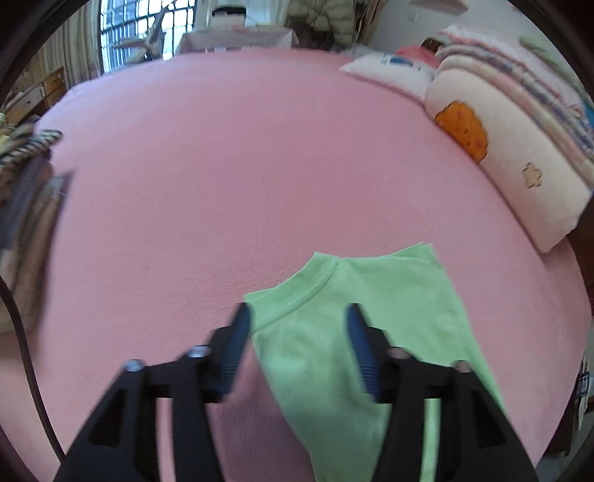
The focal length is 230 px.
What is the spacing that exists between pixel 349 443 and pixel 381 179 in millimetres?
313

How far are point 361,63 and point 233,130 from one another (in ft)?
2.563

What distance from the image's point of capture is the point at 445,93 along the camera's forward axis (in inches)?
18.92

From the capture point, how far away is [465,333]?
18.9cm

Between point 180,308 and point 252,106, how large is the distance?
1.161 feet

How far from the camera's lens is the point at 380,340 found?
83mm

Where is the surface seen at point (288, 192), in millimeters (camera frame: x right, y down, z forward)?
(-8, -63, 239)

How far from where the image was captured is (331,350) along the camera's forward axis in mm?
158

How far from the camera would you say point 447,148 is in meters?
0.472

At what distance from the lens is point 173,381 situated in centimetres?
5.8

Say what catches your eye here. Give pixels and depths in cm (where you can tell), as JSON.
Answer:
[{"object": "pink bed", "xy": [223, 167], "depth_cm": 24.0}, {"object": "folded quilt", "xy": [520, 130]}, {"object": "green shirt", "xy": [415, 309], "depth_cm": 19.2}]

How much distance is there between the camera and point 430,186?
329 mm

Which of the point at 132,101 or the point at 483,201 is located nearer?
the point at 132,101

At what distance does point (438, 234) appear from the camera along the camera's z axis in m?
0.267

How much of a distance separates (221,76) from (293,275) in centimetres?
54.0

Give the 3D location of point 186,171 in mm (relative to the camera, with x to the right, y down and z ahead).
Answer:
(-122, -90, 225)

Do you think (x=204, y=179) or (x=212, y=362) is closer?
(x=212, y=362)

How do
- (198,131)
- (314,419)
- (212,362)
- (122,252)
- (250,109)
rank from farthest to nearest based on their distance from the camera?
(250,109), (198,131), (122,252), (314,419), (212,362)
